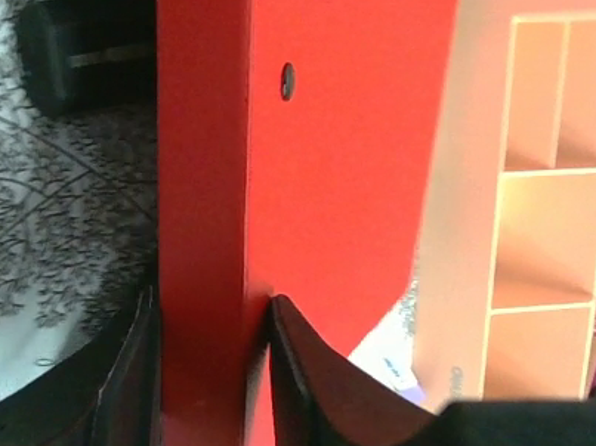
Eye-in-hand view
Compare pixel (197, 412) with pixel (437, 340): which one is closer to the camera? Reply in plain English.
Pixel (197, 412), I think.

Between pixel (195, 182) and pixel (567, 139), how much farther out is the latter? A rough figure will do. Reply in plain English.
Something like 27 cm.

Tell me if pixel (201, 346) is nearer to the camera than 9 cm. Answer yes or no.
no

What's the depth to pixel (19, 73)? A rough figure will do. Reply in plain English.
13 cm from the camera.

Find the distance between pixel (98, 71) and the camera. A rough figure will do. Reply in plain English.
Pixel (98, 71) sits about 13 cm away.

